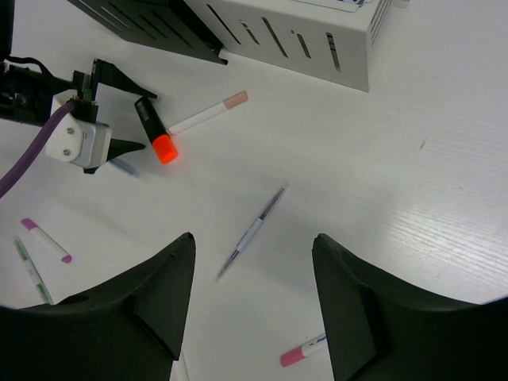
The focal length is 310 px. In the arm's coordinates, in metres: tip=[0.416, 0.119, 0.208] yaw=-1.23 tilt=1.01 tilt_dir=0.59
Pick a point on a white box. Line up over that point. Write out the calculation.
White box: pixel (294, 35)
Going straight down, the gripper lands at: (324, 232)
Gap right in the picture ≈ -0.008 m
Gap up in the picture ≈ 0.181 m
Picture right, in the arm's axes = (cos(yaw), sin(yaw)) = (cos(-1.23), sin(-1.23)) = (0.334, -0.942)
Picture up, in the arm's axes = (-sin(yaw), cos(yaw)) = (0.942, 0.334)
Move = gap right × picture right + gap up × picture up = -0.008 × (0.334, -0.942) + 0.181 × (0.942, 0.334) = (0.168, 0.068) m
New position = tip + move = (0.416, 0.119) + (0.168, 0.068) = (0.584, 0.187) m
Length of the move = √(0.168² + 0.068²) = 0.181 m
Already lined up (within 0.02 m)? 0.181 ≥ 0.02, so no
